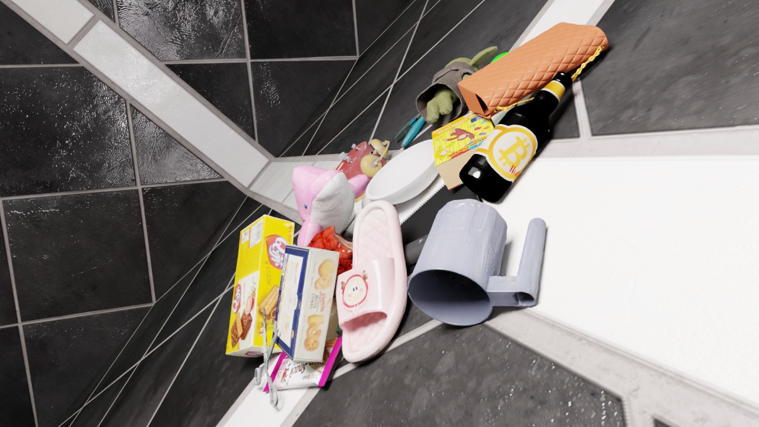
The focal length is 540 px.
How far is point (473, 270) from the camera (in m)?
0.50
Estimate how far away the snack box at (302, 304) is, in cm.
74.9
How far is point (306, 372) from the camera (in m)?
0.76
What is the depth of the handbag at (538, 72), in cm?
73.9
